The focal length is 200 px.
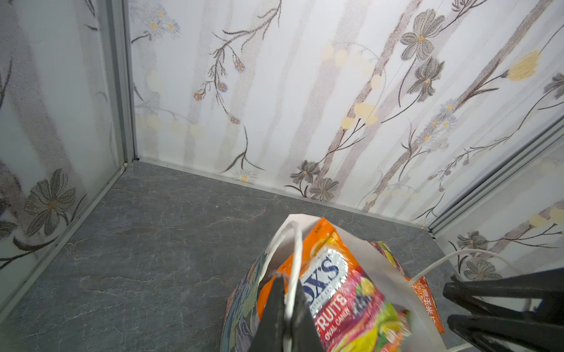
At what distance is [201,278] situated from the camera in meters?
0.384

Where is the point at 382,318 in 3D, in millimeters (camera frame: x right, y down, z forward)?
(92, 132, 191)

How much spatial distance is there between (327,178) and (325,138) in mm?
147

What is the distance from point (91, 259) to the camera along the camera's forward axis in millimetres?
339

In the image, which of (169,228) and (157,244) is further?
(169,228)

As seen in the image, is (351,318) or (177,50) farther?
(177,50)

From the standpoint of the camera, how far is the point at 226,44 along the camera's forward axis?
0.422m

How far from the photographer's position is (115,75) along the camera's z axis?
0.402 metres

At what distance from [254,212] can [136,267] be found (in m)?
0.273

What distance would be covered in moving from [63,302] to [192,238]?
19.2cm

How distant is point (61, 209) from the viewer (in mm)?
370

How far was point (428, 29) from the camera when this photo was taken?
0.452 m

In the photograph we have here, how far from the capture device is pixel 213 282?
15.23 inches

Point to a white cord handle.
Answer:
(296, 256)

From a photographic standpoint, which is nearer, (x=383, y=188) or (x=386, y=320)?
(x=386, y=320)

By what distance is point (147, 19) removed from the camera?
1.248 ft

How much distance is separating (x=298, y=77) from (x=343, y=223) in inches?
17.69

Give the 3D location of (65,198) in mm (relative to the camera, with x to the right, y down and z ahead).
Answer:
(-424, 44, 373)
